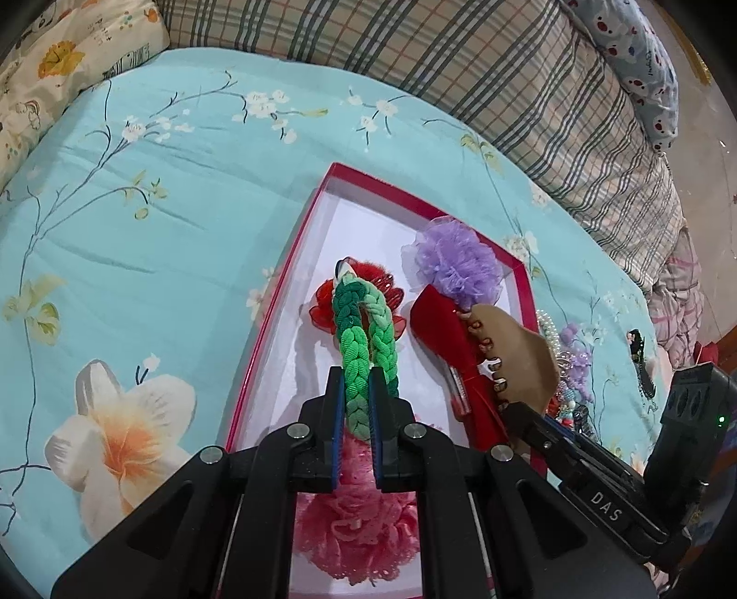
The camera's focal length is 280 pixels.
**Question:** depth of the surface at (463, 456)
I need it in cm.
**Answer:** Estimated at 7.0 centimetres.

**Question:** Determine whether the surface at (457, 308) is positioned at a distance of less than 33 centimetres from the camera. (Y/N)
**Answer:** Y

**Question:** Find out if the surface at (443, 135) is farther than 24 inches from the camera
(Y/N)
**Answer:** N

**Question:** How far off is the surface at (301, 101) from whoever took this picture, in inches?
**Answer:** I'd say 9.2 inches.

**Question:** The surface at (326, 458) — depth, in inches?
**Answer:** 2.8 inches, roughly.

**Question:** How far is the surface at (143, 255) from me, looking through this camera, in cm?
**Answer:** 14.0 centimetres or so.

